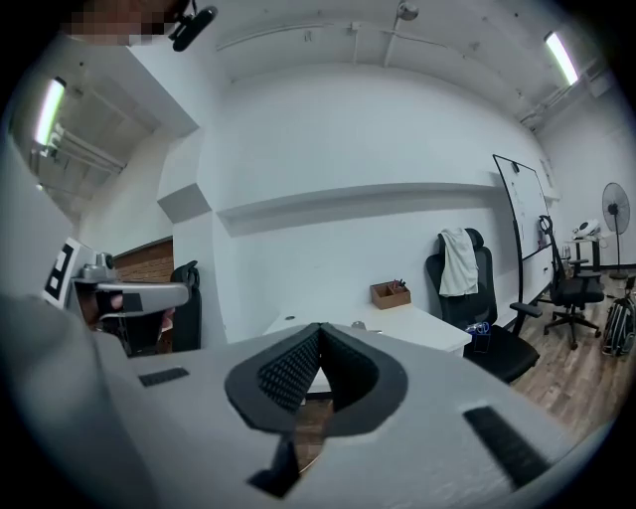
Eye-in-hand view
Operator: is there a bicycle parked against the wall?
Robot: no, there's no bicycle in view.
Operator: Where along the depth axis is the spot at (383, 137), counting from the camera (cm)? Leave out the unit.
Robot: 87.4
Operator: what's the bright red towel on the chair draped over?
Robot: the towel's white, not red; it's over the chair's backrest
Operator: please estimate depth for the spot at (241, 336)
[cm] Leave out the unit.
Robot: 92.3
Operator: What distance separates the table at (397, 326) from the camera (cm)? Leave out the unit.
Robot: 58.3
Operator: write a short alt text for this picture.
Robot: a fisheye view past a dark gripper into a white-walled office with a desk, office chairs and a standing fan.
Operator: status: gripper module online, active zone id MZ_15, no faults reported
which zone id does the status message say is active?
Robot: MZ_15
